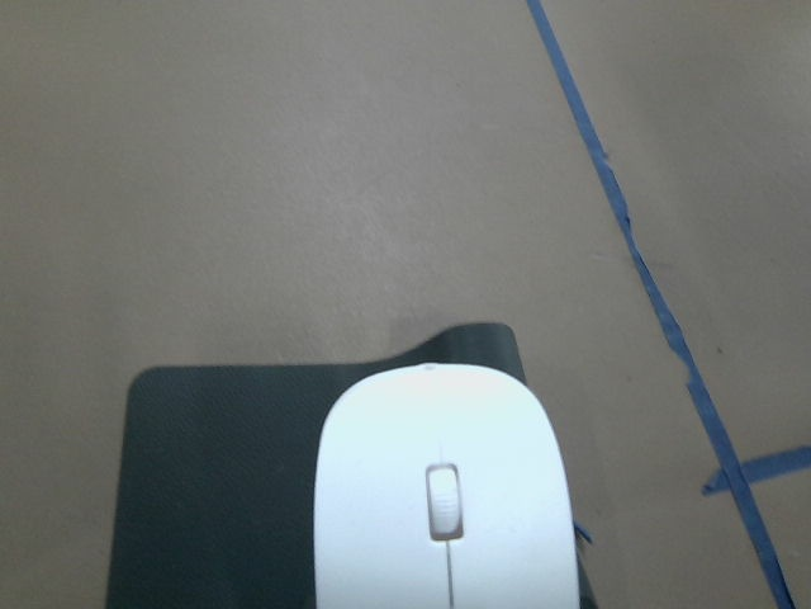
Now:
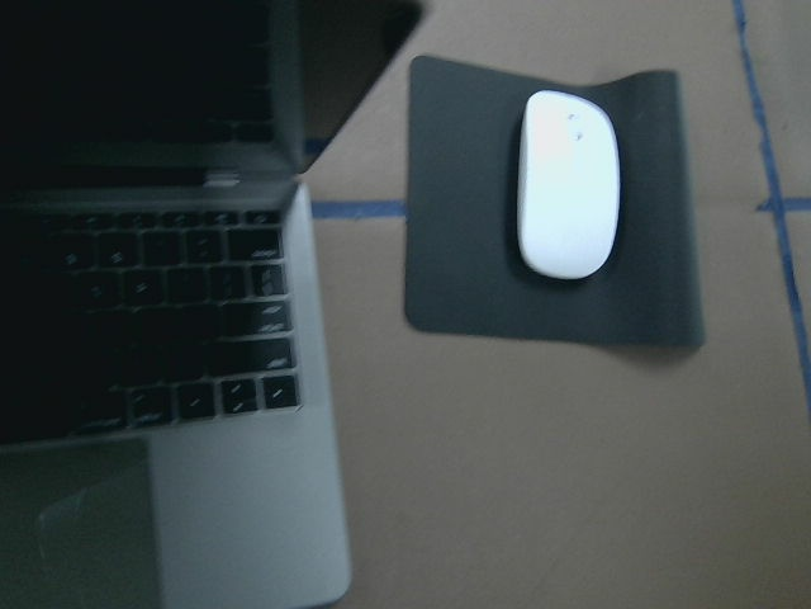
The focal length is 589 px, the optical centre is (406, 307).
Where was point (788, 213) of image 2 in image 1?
[755, 486]
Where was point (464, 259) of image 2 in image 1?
out of view
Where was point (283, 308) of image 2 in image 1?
out of view
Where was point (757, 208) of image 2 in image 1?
[704, 489]
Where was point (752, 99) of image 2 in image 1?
[661, 323]
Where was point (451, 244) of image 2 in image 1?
out of view
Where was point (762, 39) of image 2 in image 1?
[659, 238]
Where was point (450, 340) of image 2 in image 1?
out of view
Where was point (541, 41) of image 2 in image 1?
[329, 311]
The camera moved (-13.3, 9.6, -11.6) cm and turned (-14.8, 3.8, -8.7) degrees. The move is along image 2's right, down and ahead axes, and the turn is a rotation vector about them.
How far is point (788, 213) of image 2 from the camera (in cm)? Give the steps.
Match in image 1: (755, 486)
Lens distortion: small
Corrected for the turn = (755, 486) rotated by (14.8, -3.8, 8.7) degrees = (671, 369)
Parallax in y = 369 - 213 = 156 px
Pixels from centre = 369 - 307 = 62 px
Depth = (focal length * move down - pixels from centre * move ahead) / parallax = (589 * 9.6 - 62 * (-11.6)) / 156 = (5654.4 - (-719.2)) / 156 = 6373.6 / 156 = 40.9 cm
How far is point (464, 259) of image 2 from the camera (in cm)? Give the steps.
Match in image 1: out of view, so can't triangulate
Depth ~ 33.3 cm
